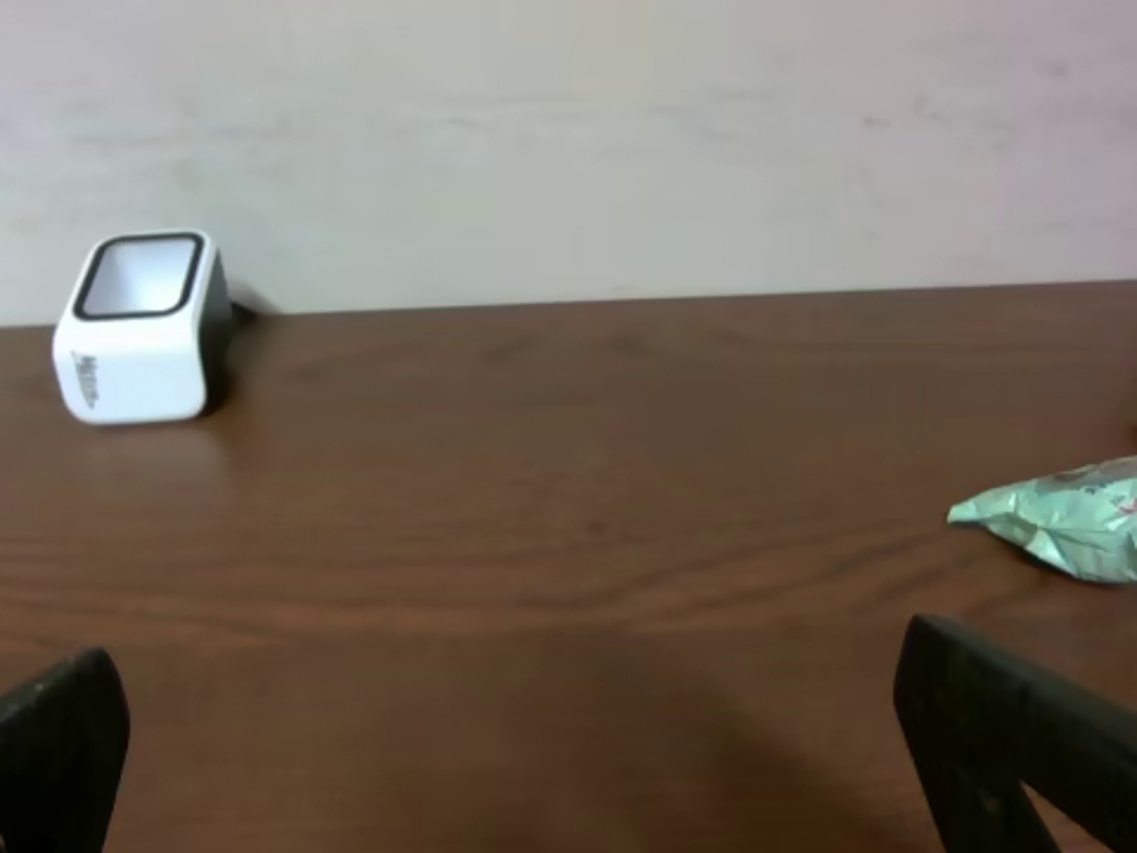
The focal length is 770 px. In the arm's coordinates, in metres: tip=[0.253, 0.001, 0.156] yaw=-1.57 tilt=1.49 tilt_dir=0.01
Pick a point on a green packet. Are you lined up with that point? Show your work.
Green packet: pixel (1126, 520)
Spot straight below the gripper: below the picture
Error right in the picture ≈ 0.251 m
Error up in the picture ≈ 0.187 m
Picture right, in the arm's axes = (cos(yaw), sin(yaw)) = (cos(-1.57), sin(-1.57)) = (0.001, -1.000)
Picture up, in the arm's axes = (-sin(yaw), cos(yaw)) = (1.000, 0.001)
Move = error right · picture right + error up · picture up = 0.251 · (0.001, -1.000) + 0.187 · (1.000, 0.001) = (0.187, -0.251) m
Target = tip + move = (0.253, 0.001) + (0.187, -0.251) = (0.440, -0.250) m
Length of the move = √(0.187² + (-0.251)²) = 0.313 m
Lined up (within 0.02 m)? 0.313 ≥ 0.02, so no
